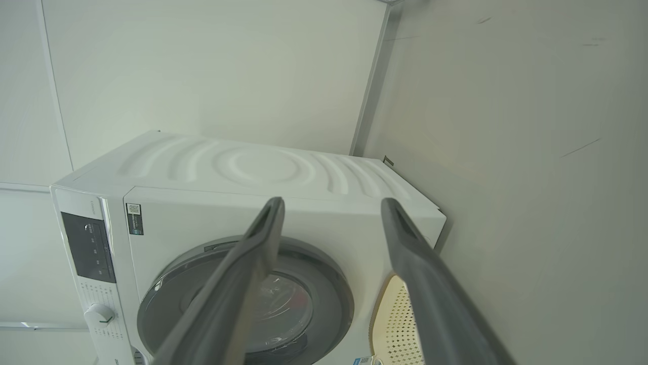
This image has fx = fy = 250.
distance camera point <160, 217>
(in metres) 0.443
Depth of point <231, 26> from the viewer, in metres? 0.810
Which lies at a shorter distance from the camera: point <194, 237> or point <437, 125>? point <194, 237>
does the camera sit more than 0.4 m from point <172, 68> Yes
